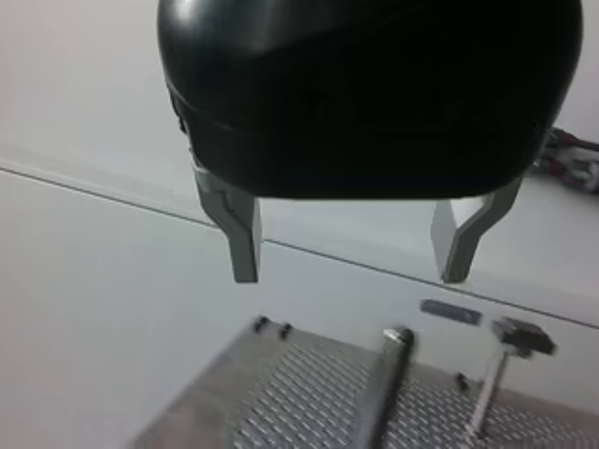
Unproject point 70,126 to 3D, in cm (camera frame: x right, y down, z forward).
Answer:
(-56.9, -24.3, 143.4)

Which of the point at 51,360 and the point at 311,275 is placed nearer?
the point at 311,275

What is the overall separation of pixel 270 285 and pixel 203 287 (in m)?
0.14

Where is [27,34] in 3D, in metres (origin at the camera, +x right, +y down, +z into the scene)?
(-0.662, -0.462, 1.414)

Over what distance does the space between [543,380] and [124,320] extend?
2.819ft

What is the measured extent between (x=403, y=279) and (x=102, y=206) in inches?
25.20

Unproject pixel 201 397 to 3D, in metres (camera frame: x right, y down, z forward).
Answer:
(-0.078, 0.138, 0.451)

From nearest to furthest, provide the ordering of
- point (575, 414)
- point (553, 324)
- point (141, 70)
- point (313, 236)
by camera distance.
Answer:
point (575, 414) < point (553, 324) < point (313, 236) < point (141, 70)

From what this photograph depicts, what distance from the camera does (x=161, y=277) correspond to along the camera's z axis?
3.912 feet

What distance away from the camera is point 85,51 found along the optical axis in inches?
55.04

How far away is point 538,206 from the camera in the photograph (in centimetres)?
130.2

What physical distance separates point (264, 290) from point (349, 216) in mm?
296

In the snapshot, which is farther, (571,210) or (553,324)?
(571,210)

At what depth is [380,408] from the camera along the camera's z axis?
0.20 meters

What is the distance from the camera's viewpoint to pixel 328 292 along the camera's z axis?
44.68 inches

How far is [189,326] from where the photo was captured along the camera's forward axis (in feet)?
3.92

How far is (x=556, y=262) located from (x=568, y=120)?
321 mm

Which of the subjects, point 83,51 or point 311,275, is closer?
point 311,275

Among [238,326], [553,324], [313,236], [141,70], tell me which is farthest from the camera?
[141,70]

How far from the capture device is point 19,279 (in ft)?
4.10

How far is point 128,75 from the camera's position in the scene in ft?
4.55

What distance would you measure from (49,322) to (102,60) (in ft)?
2.07

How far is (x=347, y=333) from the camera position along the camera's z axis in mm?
1137
